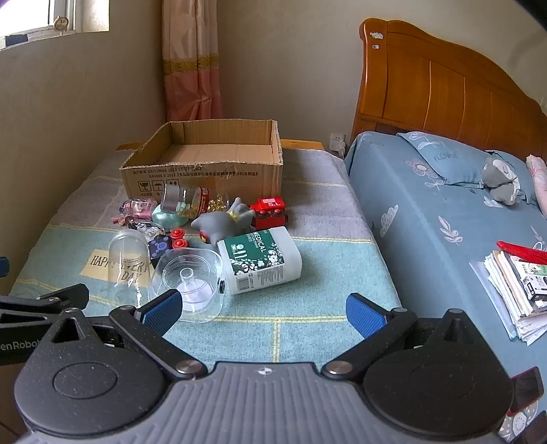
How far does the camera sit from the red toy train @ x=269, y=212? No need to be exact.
about 36cm

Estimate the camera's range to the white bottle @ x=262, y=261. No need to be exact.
about 27cm

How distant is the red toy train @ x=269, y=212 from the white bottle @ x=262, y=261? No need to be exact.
about 11cm

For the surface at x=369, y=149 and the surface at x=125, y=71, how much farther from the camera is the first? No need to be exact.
about 36cm

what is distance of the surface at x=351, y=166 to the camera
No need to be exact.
about 118cm

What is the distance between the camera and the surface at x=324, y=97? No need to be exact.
about 119cm

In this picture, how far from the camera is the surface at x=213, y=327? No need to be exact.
about 25cm

